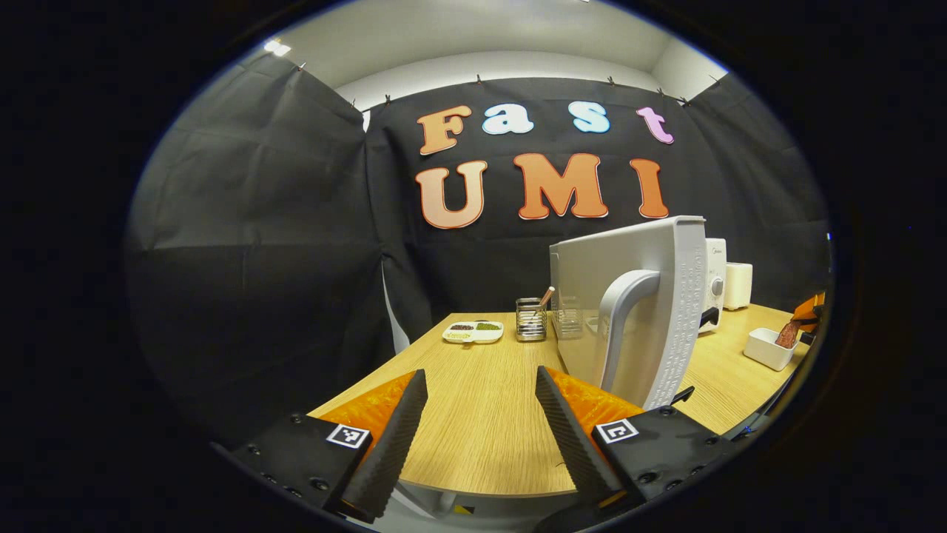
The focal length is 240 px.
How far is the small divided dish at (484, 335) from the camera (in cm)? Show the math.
Actual span ≈ 16.2 cm
Edges: (443, 332), (503, 332)
Span in pixels = 503 - 443 = 60 px
Depth = focal length · actual span / span in pixels = 240 · 16.2 / 60 = 64.8 cm
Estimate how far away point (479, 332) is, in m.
0.62
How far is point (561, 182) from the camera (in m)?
0.84
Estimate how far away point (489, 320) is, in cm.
78.3
